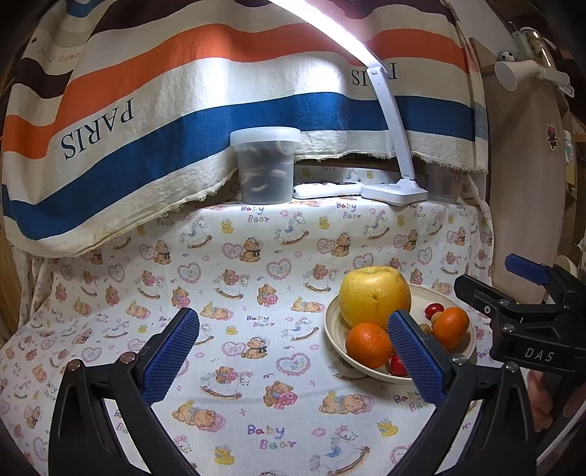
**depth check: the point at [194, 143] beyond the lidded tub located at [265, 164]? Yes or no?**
No.

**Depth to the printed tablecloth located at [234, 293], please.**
319 mm.

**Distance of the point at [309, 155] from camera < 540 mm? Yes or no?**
Yes.

